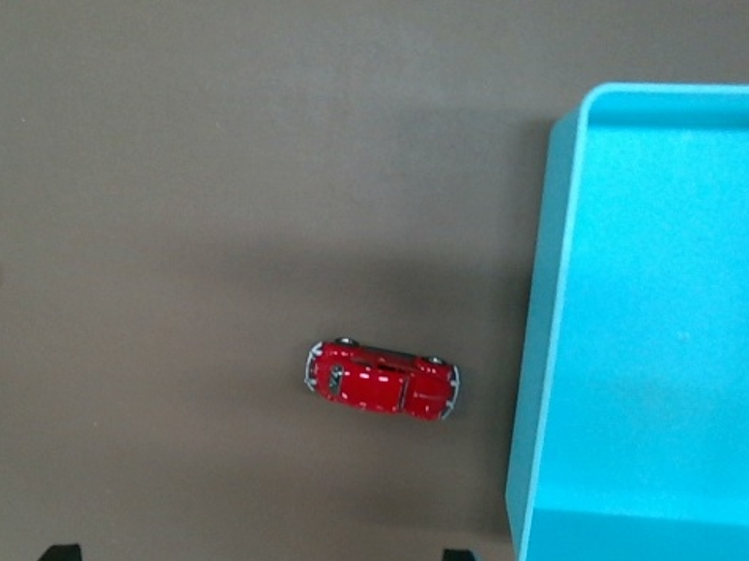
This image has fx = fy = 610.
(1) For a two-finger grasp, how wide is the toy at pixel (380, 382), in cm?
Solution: Approx. 4.8 centimetres
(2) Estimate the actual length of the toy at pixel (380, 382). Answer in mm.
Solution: Approx. 115 millimetres
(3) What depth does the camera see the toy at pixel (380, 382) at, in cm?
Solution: Approx. 44.5 centimetres
